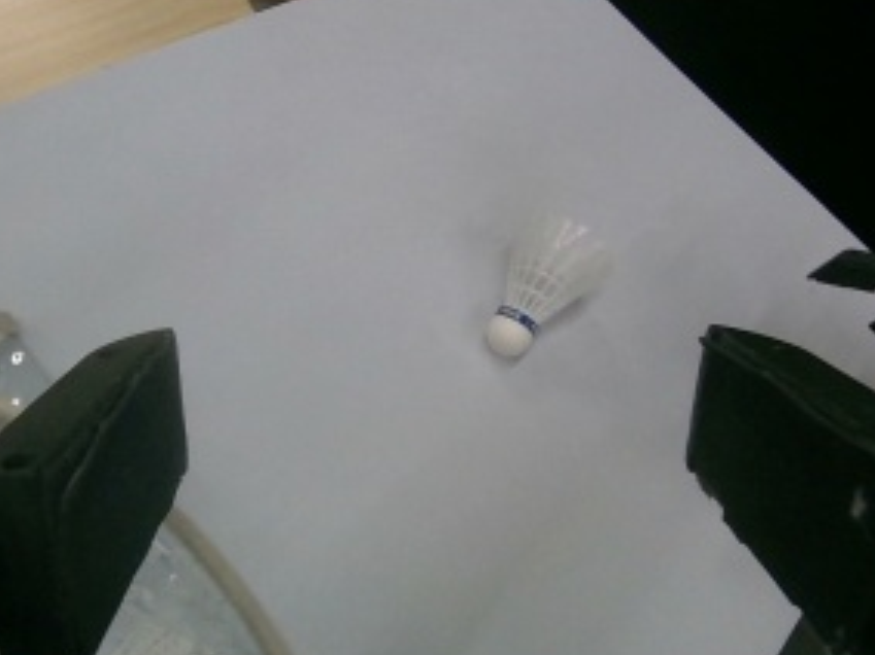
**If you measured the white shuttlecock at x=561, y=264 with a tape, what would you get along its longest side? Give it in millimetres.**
80 millimetres

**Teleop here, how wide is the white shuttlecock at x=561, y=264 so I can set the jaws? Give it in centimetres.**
4 centimetres

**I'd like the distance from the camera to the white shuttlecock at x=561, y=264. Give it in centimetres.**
37 centimetres

